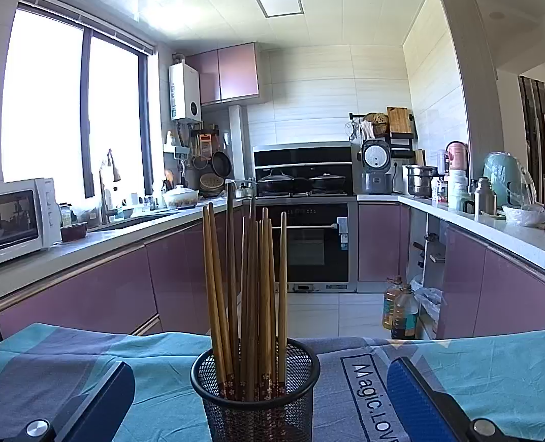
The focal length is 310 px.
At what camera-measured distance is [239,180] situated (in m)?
2.88

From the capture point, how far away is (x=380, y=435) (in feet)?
0.70

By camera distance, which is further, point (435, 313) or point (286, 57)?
point (286, 57)

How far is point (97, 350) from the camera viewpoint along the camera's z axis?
362mm

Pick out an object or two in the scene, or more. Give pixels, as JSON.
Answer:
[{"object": "mesh holder", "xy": [257, 413]}]

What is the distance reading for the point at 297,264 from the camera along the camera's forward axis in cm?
246.8

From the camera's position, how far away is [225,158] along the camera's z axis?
2922mm

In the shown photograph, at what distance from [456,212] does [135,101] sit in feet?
7.62

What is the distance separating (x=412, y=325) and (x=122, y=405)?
1.81 m

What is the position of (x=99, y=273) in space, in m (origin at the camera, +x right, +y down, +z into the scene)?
(-0.552, 0.149, 0.874)

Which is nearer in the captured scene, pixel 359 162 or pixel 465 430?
pixel 465 430

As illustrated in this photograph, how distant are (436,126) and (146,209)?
2.16 meters

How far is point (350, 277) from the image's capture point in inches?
93.90

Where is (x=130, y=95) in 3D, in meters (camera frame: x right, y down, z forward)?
(-1.078, -1.035, 2.133)

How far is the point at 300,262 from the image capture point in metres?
2.46

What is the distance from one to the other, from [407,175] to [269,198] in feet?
3.50

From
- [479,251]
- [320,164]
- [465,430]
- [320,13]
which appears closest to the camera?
[465,430]

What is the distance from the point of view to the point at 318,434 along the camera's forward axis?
0.732 feet
